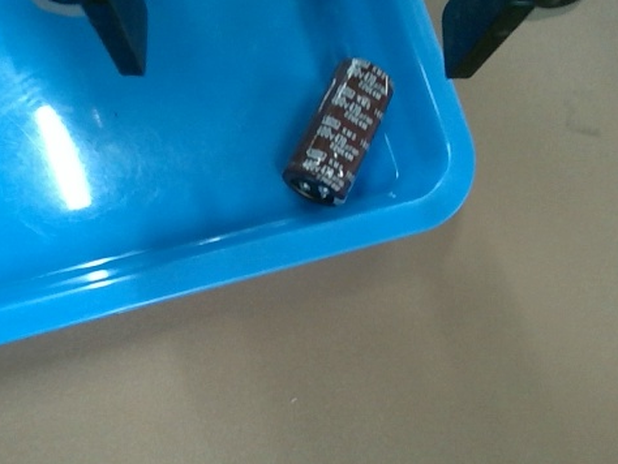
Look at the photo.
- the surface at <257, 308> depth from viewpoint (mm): 224
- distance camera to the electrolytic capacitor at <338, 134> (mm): 217
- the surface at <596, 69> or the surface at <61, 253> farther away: surface at <596, 69>
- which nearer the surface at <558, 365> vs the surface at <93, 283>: surface at <93, 283>
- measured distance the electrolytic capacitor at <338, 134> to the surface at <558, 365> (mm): 155
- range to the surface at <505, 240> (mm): 259
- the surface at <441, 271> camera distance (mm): 248
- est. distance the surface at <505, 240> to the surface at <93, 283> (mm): 194
